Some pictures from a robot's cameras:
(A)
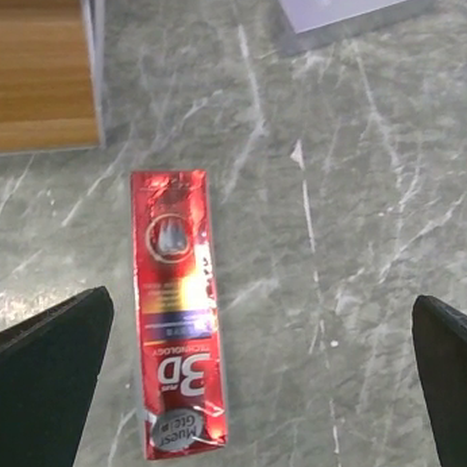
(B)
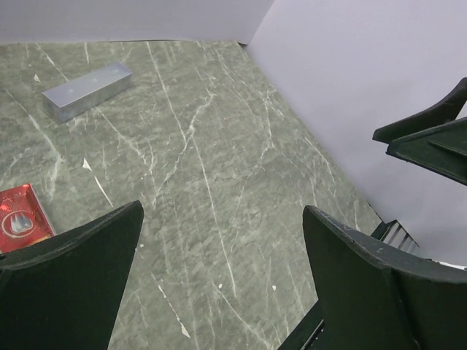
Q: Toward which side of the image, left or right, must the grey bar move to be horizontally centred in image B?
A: right
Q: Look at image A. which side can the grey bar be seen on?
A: right
